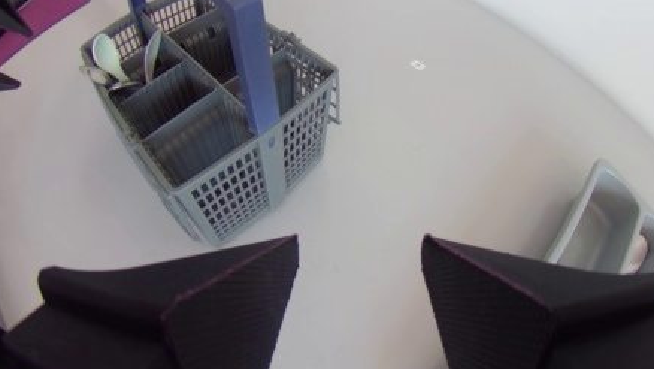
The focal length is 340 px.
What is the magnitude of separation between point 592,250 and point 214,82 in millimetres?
424

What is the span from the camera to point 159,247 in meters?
0.288

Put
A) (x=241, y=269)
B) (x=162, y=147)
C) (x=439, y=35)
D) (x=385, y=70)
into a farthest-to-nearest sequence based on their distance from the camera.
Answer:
(x=439, y=35) → (x=385, y=70) → (x=162, y=147) → (x=241, y=269)

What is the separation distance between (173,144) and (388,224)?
0.201m

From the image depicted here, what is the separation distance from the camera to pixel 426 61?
17.14 inches

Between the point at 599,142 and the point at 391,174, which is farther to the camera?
the point at 599,142

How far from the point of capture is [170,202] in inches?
8.12

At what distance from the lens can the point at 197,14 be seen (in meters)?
0.335

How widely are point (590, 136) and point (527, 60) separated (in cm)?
16.8

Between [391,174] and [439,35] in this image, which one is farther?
[439,35]

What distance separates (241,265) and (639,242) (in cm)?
44.2

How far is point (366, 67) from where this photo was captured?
419mm

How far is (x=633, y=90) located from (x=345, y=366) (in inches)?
24.99

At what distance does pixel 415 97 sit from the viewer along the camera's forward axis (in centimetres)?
39.8

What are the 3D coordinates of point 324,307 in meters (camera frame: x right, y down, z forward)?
(-0.004, 0.104, 0.275)

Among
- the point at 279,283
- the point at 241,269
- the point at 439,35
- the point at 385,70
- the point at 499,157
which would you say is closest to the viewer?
the point at 241,269

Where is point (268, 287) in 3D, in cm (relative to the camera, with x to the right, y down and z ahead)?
(-1.7, 3.0, 9.4)

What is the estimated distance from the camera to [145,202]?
30.8cm

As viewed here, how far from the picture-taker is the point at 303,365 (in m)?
0.249

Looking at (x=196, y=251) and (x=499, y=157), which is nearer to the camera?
(x=196, y=251)

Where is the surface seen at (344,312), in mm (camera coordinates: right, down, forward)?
(12, 109, 273)

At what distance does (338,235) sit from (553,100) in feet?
1.286

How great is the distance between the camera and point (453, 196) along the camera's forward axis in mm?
334
